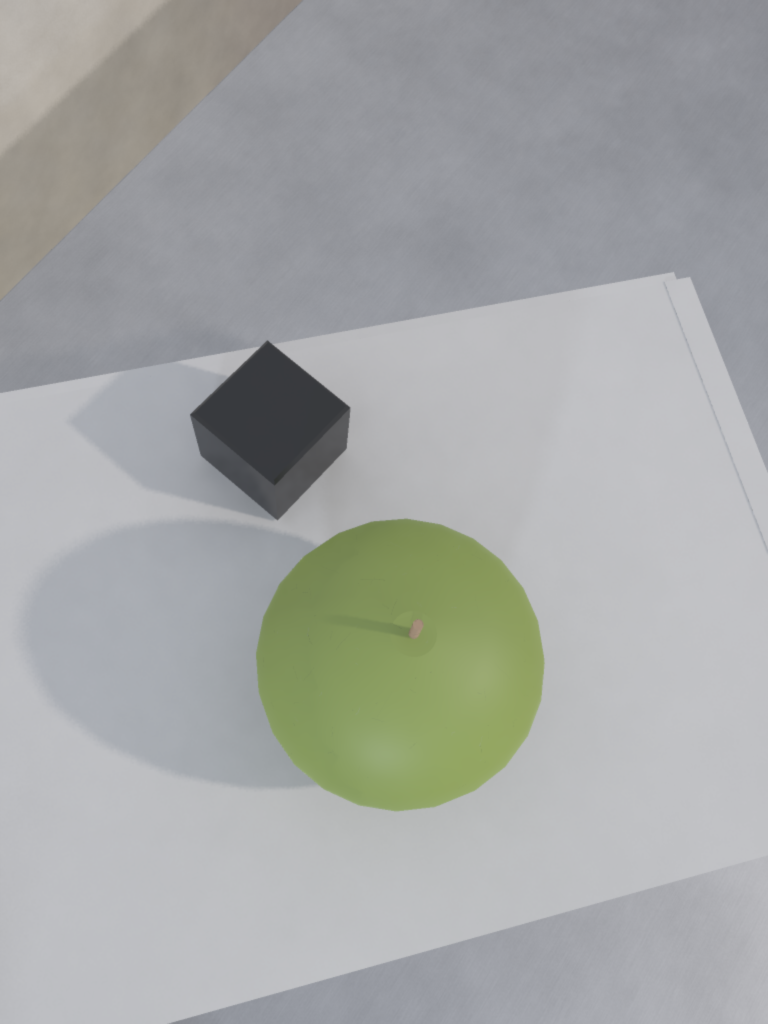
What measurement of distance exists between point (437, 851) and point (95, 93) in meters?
0.686

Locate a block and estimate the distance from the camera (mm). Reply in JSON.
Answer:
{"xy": [271, 429], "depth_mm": 292}

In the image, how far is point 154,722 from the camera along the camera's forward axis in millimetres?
295

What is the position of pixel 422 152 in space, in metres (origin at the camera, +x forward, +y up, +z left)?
(0.575, 0.213, -0.023)

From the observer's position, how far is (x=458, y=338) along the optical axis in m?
0.347

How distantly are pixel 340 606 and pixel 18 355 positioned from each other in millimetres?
344

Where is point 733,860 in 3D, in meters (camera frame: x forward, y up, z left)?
(0.294, -0.106, -0.106)

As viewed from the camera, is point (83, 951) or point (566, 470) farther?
point (566, 470)

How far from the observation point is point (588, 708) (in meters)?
0.306

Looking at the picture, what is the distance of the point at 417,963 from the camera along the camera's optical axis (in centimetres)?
43.0

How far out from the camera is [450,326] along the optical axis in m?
0.348

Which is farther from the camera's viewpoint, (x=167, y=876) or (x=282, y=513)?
(x=282, y=513)

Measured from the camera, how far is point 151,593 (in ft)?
1.010

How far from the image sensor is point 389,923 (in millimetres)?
281

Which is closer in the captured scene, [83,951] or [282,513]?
[83,951]

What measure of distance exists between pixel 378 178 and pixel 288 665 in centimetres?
40.0

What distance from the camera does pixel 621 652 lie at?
313 millimetres

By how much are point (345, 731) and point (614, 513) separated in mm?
138
